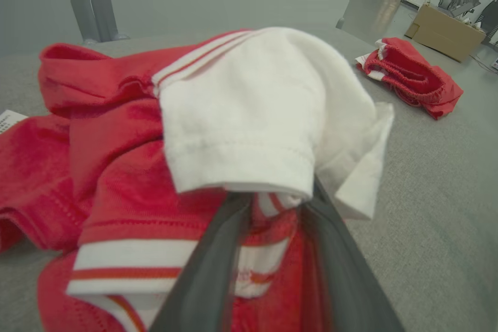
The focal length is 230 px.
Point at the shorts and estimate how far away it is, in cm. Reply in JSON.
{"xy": [412, 73], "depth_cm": 32.2}
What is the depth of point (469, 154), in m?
0.316
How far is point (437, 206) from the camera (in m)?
0.222
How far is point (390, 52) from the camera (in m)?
0.344
